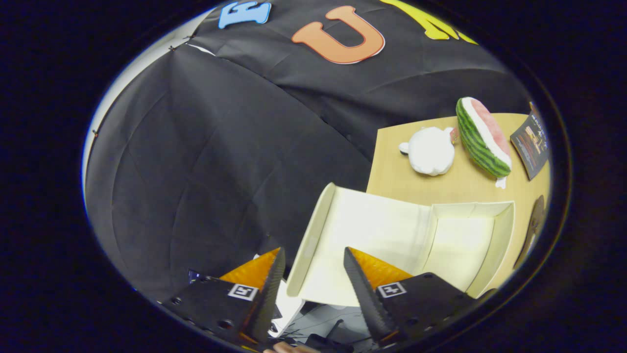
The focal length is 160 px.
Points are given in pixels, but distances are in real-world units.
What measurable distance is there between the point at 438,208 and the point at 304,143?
71.2 cm

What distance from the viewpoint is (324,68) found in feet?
1.676

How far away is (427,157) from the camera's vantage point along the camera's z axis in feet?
1.189

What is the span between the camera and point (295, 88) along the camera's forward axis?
67.3 centimetres

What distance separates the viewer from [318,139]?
0.851 meters

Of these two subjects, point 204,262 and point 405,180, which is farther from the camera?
point 204,262

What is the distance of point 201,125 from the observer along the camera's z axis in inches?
20.78

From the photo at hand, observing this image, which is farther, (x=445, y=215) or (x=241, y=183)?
(x=241, y=183)

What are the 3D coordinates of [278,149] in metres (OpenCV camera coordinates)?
(-0.195, -0.169, 0.762)

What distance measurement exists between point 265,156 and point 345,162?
1.625ft

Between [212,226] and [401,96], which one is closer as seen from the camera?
[401,96]

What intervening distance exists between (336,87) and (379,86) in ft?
0.644

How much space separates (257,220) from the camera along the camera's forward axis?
2.619 ft

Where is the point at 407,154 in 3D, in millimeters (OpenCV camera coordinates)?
(322, -101, 496)

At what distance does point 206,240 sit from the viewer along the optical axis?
0.636 meters

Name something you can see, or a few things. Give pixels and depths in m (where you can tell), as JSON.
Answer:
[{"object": "open cream cardboard storage box", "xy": [392, 230]}, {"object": "light wooden bench", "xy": [392, 176], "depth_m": 0.524}, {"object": "watermelon-slice plush", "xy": [482, 137]}, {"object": "white plush toy", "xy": [431, 151], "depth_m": 0.353}]

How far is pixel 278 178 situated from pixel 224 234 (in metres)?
0.478

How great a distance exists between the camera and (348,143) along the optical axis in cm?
96.0
